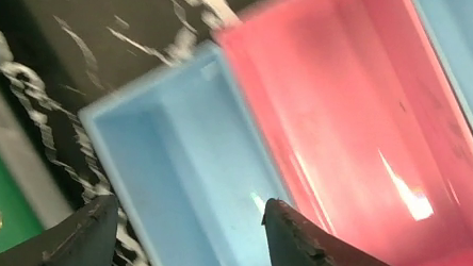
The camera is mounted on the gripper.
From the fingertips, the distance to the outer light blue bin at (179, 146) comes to 11cm.
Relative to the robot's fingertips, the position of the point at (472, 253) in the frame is lower.
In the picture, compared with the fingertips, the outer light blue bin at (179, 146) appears higher.
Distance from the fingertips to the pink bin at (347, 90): 13cm.
